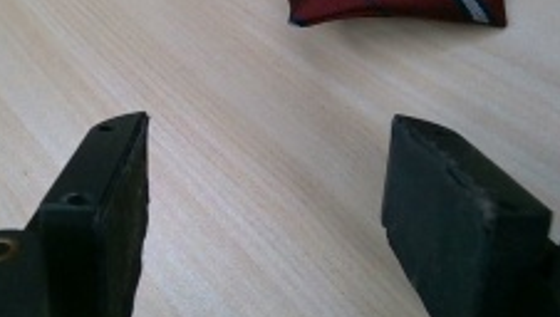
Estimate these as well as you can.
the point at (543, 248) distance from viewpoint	0.075 m.
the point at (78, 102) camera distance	0.191 m.
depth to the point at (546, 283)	0.074 m.
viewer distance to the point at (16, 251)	0.067 m.
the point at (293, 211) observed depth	0.162 m.
